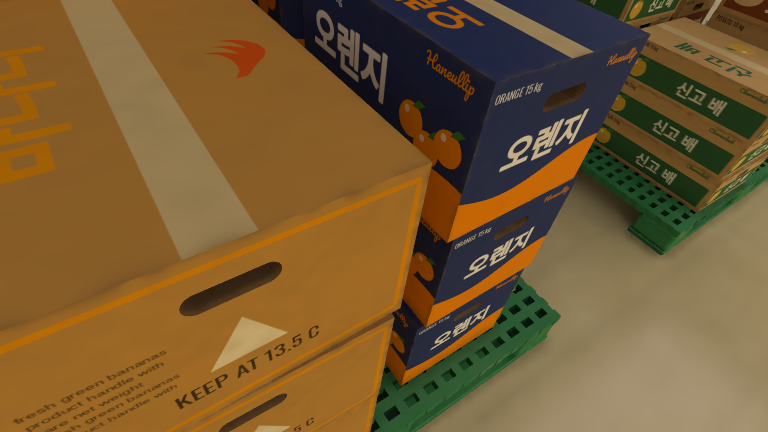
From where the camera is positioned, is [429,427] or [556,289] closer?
[429,427]

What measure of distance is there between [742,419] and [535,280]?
60.5 centimetres

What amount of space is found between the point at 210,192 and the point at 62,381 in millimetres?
161

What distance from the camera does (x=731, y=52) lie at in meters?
1.416

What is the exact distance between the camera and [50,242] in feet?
0.945

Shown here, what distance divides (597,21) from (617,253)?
111.2 cm

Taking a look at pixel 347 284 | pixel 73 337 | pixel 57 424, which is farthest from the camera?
pixel 347 284

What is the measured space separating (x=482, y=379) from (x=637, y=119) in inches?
43.03

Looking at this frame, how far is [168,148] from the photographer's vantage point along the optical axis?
0.365 m

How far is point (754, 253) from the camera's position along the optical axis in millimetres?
1548

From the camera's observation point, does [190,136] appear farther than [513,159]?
No

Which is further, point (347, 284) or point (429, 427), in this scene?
point (429, 427)

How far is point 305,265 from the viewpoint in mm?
374

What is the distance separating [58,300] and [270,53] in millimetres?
342

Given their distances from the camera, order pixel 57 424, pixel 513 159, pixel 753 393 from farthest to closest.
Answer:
pixel 753 393 → pixel 513 159 → pixel 57 424

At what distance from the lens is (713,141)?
1.367m

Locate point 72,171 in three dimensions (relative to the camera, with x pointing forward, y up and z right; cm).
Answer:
(33.6, 3.5, -24.2)

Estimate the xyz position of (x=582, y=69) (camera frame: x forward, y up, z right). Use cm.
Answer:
(52.2, 17.7, 23.9)

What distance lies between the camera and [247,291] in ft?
1.154

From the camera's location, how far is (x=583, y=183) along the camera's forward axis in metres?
1.736

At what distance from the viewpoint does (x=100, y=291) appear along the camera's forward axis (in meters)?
0.266

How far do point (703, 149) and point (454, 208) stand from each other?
1.269 meters

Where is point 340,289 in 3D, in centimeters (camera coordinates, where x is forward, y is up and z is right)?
(43.6, -7.4, -4.4)
